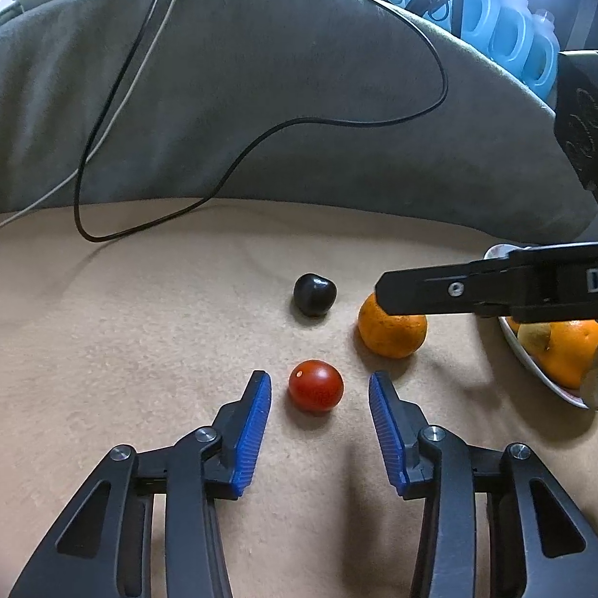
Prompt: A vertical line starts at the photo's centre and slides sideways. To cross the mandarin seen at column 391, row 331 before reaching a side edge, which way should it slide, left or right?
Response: right

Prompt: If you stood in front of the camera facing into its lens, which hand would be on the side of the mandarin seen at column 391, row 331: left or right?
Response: left

